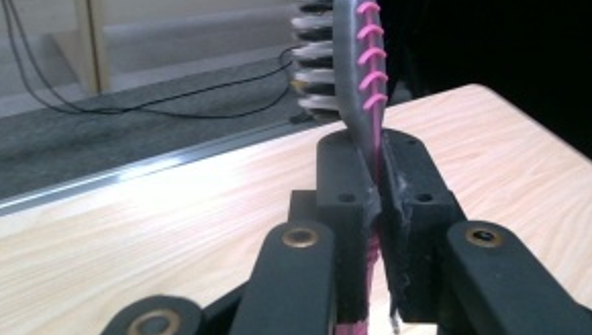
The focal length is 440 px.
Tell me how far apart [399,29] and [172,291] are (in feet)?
4.372

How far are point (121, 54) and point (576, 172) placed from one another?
5.060ft

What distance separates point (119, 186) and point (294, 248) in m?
0.356

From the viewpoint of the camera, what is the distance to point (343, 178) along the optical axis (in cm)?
8.5

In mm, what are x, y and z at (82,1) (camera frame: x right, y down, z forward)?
(-594, -465, 1243)

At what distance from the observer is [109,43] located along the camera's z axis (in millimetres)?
1659

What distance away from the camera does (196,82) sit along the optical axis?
5.338 feet

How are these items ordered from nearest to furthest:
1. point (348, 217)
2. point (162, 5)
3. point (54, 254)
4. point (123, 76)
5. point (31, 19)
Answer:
point (348, 217) < point (54, 254) < point (31, 19) < point (162, 5) < point (123, 76)

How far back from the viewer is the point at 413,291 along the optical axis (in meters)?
0.081

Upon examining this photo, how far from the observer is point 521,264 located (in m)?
0.064

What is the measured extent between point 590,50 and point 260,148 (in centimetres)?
91.8

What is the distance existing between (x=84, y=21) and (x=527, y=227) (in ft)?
4.207

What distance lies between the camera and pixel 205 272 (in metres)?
0.347

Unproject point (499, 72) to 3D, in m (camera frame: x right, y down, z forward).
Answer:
(0.582, -0.271, 1.217)

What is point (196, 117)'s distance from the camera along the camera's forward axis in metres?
1.489

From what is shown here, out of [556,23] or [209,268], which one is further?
[556,23]

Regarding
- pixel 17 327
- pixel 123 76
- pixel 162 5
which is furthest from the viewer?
pixel 123 76

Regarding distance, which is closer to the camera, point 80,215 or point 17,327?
point 17,327

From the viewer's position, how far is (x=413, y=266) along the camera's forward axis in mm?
80

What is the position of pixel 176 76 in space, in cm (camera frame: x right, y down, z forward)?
(-43.4, -33.4, 163.2)

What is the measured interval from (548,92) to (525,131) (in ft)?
2.084

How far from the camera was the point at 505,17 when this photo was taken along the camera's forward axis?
3.807 ft

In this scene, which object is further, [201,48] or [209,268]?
[201,48]
